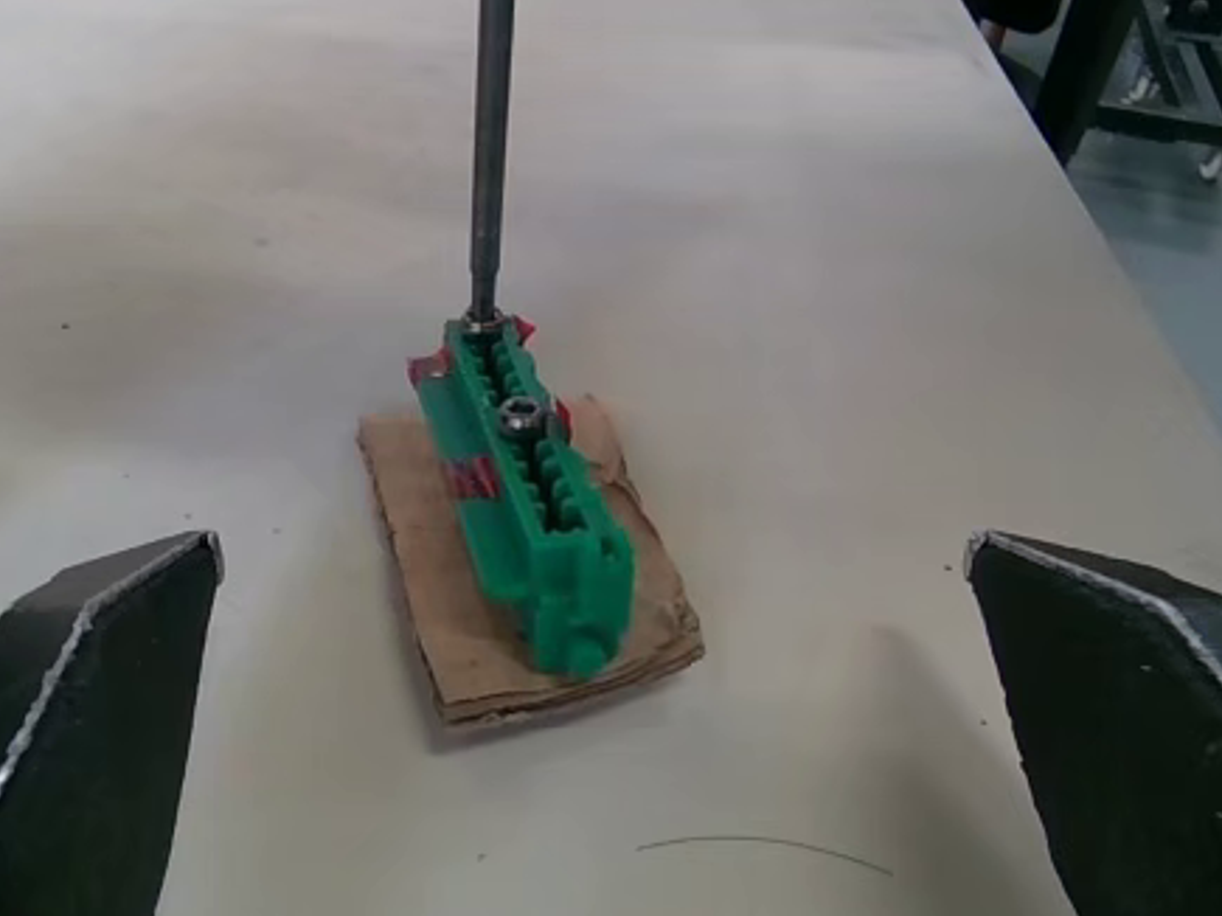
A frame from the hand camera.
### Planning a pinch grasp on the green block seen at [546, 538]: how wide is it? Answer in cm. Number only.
1.3

